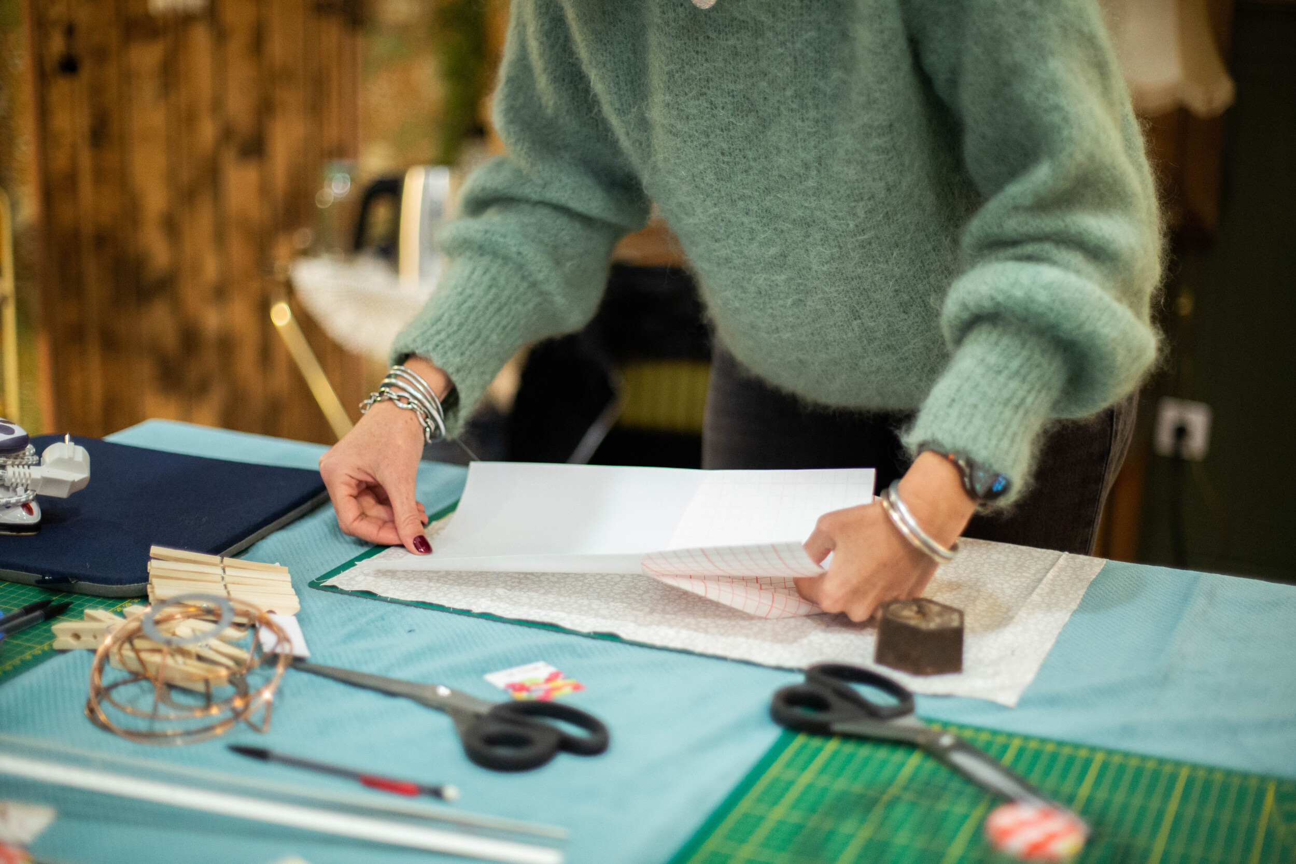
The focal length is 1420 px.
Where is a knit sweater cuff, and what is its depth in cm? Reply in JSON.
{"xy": [994, 400], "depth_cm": 102.3}
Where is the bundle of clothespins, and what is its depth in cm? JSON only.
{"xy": [149, 653], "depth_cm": 93.0}
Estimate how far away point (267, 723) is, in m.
0.887
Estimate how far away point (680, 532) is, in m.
1.166
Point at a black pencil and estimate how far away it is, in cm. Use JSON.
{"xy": [348, 772], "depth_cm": 83.4}
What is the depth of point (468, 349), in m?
1.287
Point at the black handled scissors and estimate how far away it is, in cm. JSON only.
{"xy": [889, 723], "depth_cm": 89.1}
